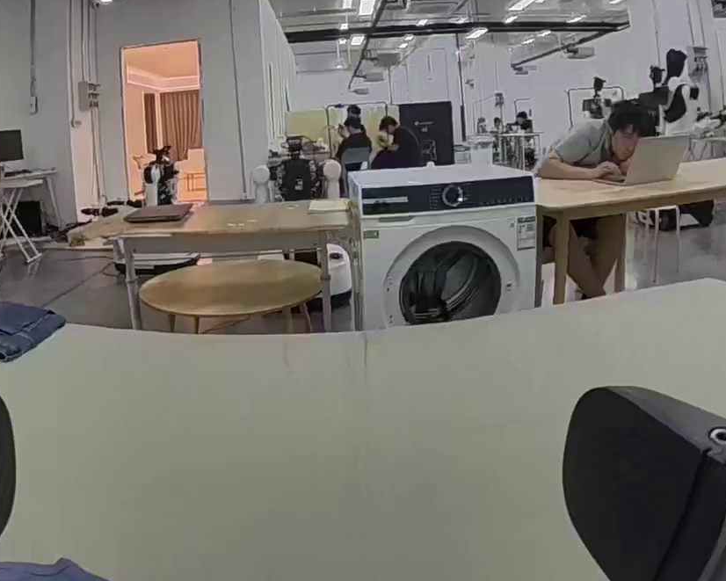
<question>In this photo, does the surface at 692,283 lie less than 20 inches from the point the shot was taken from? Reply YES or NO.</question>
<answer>NO.</answer>
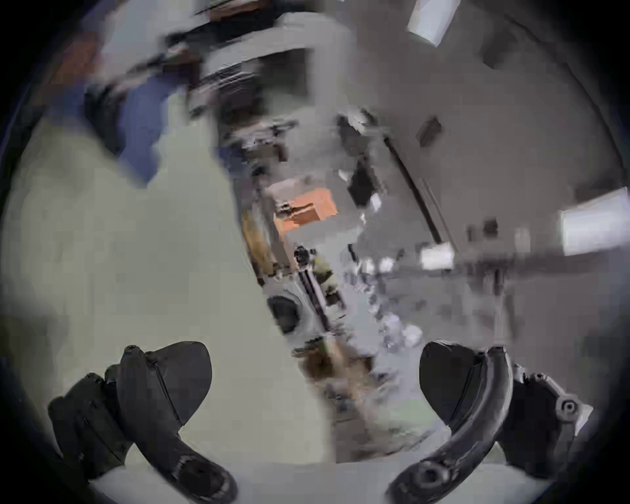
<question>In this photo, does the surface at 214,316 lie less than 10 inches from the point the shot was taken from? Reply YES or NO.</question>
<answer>NO.</answer>
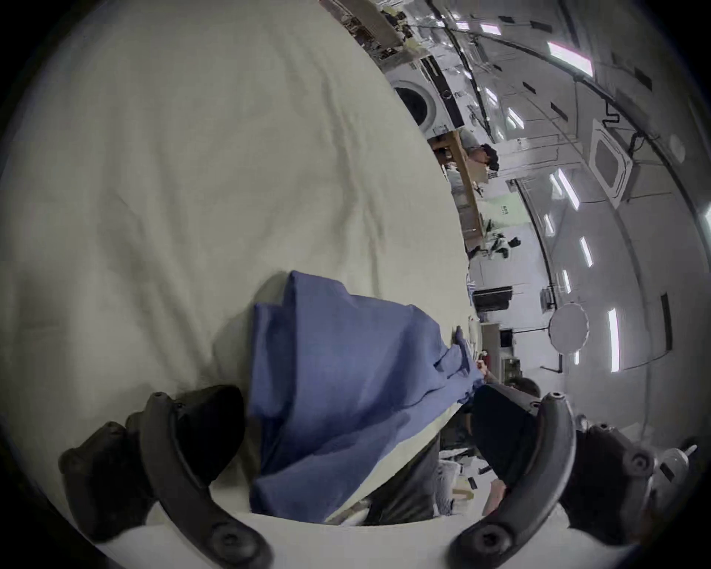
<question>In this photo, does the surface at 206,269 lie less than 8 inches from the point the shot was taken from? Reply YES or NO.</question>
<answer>YES.</answer>
